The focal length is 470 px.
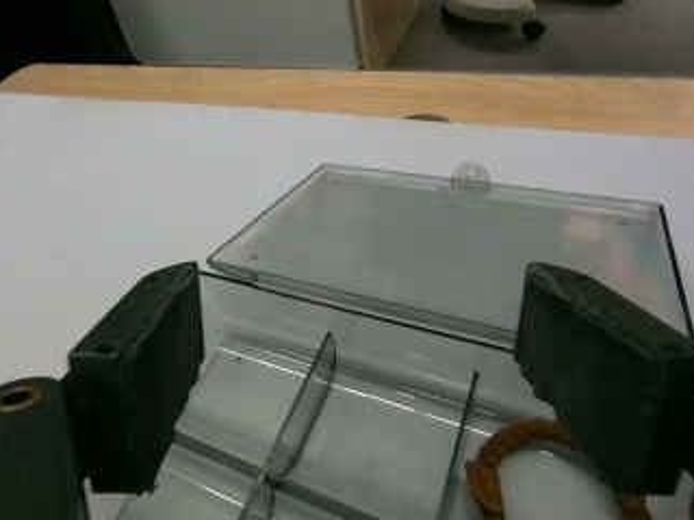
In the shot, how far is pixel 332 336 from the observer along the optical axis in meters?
0.194

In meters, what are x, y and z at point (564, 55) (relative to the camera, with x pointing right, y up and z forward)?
(0.683, 0.645, 1.517)

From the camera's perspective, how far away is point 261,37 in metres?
1.531

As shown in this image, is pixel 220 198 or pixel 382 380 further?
pixel 220 198

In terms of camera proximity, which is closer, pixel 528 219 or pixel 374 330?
pixel 374 330

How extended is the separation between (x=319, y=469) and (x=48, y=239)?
0.248m

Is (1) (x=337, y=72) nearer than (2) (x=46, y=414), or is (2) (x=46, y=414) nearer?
(2) (x=46, y=414)

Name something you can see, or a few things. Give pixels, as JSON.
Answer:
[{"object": "brown braided ring", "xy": [536, 456]}]

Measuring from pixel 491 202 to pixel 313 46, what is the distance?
1419mm

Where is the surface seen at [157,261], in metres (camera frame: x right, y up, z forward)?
(-0.113, -0.001, 0.275)

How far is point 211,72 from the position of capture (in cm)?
47.6

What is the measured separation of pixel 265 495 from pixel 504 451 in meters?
0.087

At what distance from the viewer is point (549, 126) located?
33.0cm

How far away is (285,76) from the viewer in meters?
0.443

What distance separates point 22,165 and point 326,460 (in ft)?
1.200

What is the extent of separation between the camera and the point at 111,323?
0.072 m

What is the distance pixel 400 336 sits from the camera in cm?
17.7

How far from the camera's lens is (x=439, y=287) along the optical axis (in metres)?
0.229
